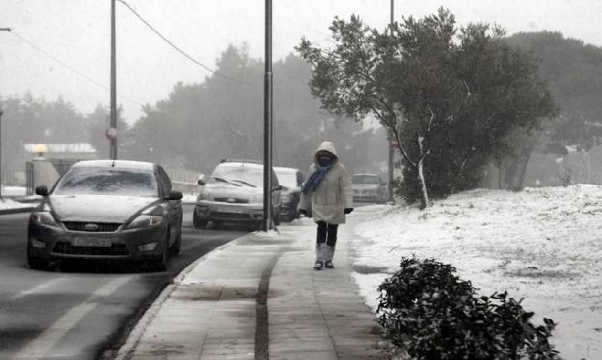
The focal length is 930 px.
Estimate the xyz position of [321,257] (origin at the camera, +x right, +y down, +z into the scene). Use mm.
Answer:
(269, 1026, 12328)

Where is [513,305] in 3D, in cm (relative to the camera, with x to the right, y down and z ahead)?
(125, 74, 546)

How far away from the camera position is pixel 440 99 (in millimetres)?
24297

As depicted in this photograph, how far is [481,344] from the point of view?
197 inches

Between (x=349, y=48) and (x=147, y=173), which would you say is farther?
(x=349, y=48)

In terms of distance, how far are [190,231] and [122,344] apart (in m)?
14.6

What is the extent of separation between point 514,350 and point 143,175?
9.79 meters

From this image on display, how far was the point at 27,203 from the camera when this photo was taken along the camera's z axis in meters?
34.7

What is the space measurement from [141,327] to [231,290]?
99.3 inches

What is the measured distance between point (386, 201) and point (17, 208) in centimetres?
2519

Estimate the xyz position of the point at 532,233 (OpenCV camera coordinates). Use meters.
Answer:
(3.89, 0.90, 15.64)

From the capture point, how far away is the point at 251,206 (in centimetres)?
2303

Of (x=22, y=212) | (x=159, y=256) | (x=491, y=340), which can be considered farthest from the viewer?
(x=22, y=212)

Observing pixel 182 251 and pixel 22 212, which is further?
pixel 22 212

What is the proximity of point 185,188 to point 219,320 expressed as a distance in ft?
170

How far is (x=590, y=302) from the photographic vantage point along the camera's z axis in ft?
27.9

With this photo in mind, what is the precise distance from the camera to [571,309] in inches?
320

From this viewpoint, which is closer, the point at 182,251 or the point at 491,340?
the point at 491,340

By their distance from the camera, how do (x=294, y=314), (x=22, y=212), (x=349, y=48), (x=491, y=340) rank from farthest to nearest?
(x=22, y=212)
(x=349, y=48)
(x=294, y=314)
(x=491, y=340)

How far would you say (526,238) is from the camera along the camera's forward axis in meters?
15.1

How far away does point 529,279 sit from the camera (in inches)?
410

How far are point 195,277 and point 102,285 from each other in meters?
1.13

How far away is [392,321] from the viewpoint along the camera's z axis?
251 inches
